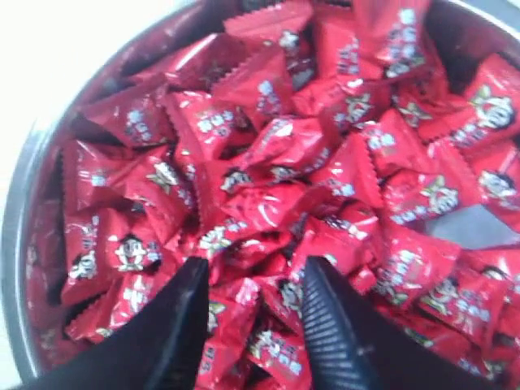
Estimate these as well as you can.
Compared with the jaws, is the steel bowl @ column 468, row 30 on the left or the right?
Easy: right.
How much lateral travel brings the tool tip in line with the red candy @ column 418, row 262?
6.3 cm right.
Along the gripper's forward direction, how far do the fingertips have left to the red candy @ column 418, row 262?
3.3 cm or so.
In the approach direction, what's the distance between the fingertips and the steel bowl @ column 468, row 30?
About 4.0 cm, forward only.
